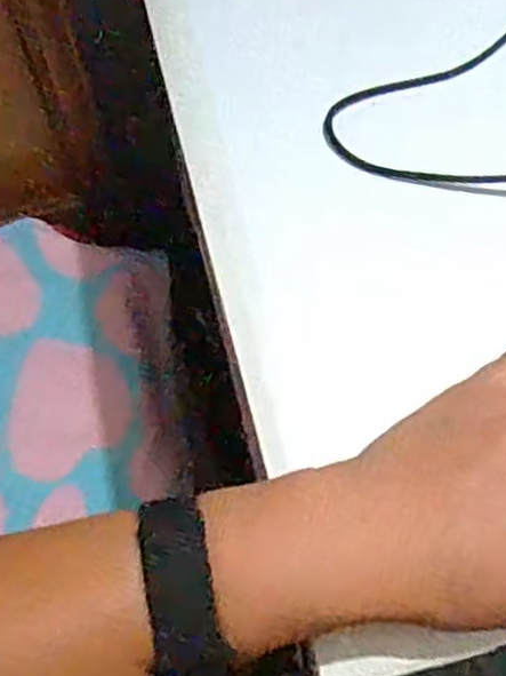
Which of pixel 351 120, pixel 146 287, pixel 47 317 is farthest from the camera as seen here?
pixel 146 287

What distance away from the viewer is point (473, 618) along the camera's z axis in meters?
0.294

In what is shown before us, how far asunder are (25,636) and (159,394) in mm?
373

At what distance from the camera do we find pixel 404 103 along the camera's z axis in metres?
0.413

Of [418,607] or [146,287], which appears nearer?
[418,607]

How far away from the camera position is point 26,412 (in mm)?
632

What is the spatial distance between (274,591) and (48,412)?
15.40 inches

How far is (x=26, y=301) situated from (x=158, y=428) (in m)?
0.143

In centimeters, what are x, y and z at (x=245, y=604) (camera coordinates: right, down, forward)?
(-0.3, 8.7, 27.7)

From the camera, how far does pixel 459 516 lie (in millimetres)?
290

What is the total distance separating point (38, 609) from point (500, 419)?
0.609ft

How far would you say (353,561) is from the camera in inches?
11.30

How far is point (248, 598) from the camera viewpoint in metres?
0.277

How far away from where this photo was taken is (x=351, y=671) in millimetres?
321

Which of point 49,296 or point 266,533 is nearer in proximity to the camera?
point 266,533

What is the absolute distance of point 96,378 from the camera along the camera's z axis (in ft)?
2.114

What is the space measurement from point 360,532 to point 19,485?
400mm

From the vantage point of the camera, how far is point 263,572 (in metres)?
0.281

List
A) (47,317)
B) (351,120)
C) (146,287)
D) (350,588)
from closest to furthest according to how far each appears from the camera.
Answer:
1. (350,588)
2. (351,120)
3. (47,317)
4. (146,287)

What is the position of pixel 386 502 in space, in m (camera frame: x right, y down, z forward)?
(0.047, 0.058, 0.295)

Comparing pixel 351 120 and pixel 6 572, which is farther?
pixel 351 120

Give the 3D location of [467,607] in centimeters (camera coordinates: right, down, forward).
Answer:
(7.4, 9.3, 29.1)

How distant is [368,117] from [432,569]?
8.84 inches
